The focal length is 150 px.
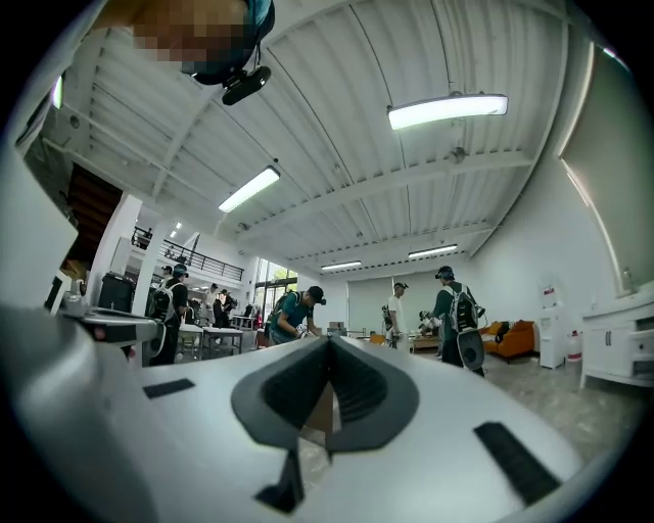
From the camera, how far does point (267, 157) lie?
5.396ft

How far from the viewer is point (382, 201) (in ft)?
7.983

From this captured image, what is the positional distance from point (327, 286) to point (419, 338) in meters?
3.581

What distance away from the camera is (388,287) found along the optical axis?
4965mm

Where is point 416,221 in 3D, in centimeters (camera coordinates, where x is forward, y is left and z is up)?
(289.8, -176.5, 82.0)

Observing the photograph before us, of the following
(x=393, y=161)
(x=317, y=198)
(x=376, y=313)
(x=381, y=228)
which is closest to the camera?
(x=393, y=161)

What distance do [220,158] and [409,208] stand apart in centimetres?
308.5

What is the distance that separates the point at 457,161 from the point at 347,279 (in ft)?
15.450

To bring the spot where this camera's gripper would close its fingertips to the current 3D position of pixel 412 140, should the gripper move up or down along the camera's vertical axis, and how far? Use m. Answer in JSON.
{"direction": "up", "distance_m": 1.445}

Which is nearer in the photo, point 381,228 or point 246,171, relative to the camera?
point 246,171

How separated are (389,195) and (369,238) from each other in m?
1.444

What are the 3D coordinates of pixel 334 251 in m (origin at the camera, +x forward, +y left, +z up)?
(4.306, -0.099, 0.250)

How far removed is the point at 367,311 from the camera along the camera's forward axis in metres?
5.057

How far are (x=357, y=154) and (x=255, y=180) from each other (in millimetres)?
1258

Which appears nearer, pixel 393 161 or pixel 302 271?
pixel 393 161

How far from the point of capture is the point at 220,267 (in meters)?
6.291

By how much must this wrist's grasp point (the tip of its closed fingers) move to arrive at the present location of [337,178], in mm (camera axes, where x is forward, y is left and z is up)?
(1900, -99, 1213)

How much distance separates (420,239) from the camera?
130.49 inches

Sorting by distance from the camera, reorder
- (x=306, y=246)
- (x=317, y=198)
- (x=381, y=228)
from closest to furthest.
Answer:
(x=317, y=198) < (x=381, y=228) < (x=306, y=246)

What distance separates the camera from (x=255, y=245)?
381.6 centimetres

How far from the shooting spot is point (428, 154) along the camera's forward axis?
1522 millimetres

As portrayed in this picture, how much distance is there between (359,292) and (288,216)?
3783mm

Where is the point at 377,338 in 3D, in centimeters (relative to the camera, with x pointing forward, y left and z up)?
(428.0, -141.0, -237.4)

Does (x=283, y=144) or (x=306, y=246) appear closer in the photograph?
(x=283, y=144)

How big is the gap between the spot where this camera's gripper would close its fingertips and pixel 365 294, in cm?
537.5

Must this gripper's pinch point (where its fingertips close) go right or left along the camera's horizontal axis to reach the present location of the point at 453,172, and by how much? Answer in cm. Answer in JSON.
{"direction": "right", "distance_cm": 154.7}

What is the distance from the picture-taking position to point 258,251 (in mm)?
3890
